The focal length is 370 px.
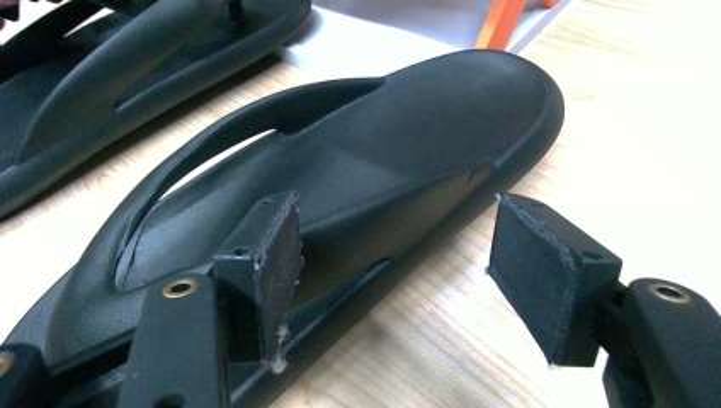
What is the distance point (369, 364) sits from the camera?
0.147 metres

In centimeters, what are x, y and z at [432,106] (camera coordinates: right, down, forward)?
(3.9, -5.2, 19.6)

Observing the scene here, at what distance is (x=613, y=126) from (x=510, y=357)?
14.9cm

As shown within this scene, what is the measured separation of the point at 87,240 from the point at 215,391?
200 millimetres

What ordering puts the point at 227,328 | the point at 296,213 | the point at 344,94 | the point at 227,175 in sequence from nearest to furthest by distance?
the point at 227,328 → the point at 296,213 → the point at 227,175 → the point at 344,94

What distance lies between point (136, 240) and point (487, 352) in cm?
14.9

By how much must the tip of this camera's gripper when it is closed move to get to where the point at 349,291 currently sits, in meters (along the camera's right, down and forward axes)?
(-0.013, 0.025, 0.020)

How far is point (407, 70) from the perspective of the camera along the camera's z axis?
0.709ft

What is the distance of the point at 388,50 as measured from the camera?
260 millimetres

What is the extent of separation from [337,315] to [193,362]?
80mm

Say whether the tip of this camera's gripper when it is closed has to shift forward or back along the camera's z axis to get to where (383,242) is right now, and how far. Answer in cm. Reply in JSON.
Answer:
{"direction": "forward", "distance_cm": 1.9}

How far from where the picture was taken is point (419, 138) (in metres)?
0.184

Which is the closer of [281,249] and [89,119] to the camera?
[281,249]

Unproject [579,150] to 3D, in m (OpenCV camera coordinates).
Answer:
(0.120, -0.029, 0.201)

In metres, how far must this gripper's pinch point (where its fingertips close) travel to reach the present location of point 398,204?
0.016

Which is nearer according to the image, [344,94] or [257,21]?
[344,94]

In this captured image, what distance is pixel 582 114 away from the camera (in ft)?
0.710

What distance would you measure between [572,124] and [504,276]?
0.517ft

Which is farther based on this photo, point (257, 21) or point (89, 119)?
point (257, 21)

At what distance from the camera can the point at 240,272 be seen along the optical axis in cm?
6.9

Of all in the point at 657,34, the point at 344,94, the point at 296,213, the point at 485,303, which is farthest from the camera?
the point at 657,34

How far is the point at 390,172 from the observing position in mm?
173

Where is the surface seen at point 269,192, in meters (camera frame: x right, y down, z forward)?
(-0.042, -0.005, 0.172)

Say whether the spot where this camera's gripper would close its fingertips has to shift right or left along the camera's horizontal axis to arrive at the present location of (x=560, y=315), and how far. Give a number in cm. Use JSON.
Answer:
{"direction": "right", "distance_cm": 3.1}

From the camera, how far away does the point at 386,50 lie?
26.1cm

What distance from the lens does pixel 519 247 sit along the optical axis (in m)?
0.089

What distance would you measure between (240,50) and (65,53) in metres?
0.114
